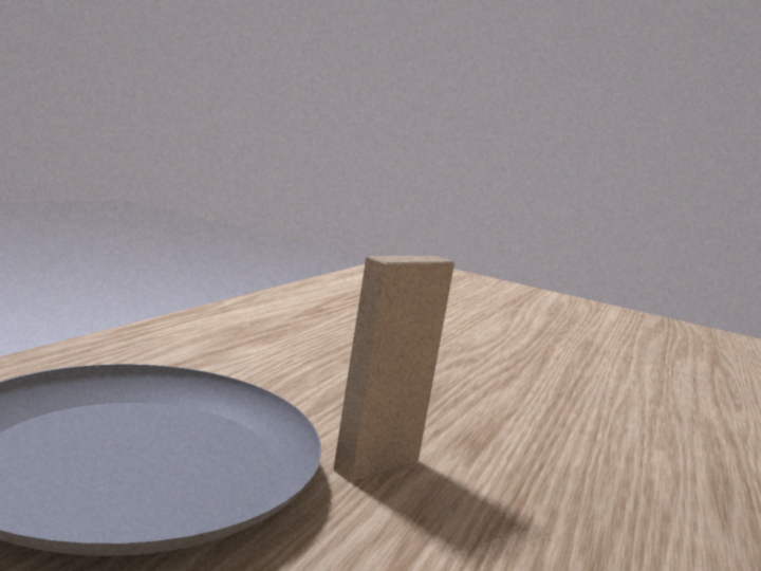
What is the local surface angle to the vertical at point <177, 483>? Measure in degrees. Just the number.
90
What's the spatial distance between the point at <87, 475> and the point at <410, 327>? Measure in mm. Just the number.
164
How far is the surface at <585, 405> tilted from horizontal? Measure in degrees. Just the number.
0
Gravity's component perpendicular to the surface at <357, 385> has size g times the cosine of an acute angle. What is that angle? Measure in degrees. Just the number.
90
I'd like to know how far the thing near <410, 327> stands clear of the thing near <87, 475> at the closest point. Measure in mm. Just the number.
10
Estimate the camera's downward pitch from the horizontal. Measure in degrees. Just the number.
12
